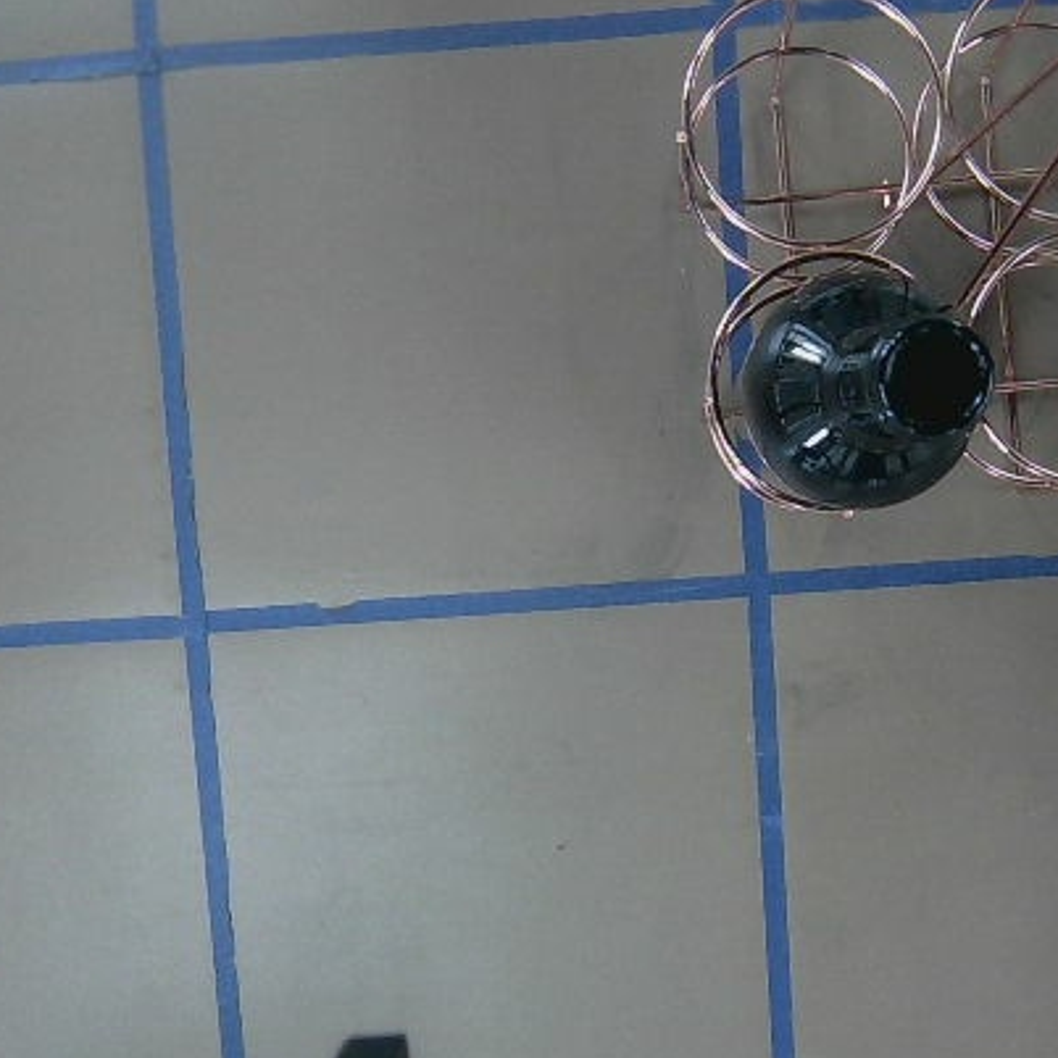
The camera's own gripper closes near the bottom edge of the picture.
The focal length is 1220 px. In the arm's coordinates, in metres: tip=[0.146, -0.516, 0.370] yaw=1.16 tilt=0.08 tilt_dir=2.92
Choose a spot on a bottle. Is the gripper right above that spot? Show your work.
Bottle: pixel (864, 388)
Where the gripper would land: (729, 726)
Error right in the image ≈ 0.029 m
Error up in the image ≈ 0.106 m
Image right, in the arm's axes = (cos(yaw), sin(yaw)) = (cos(1.16), sin(1.16)) = (0.399, 0.917)
Image up, in the arm's axes = (-sin(yaw), cos(yaw)) = (-0.917, 0.399)
Move = error right × image right + error up × image up = 0.029 × (0.399, 0.917) + 0.106 × (-0.917, 0.399) = (-0.086, 0.069) m
Target = tip + move = (0.146, -0.516) + (-0.086, 0.069) = (0.060, -0.447) m
Distance to move = √((-0.086)² + 0.069²) = 0.110 m
Lined up (within 0.02 m)? 0.110 ≥ 0.02, so no
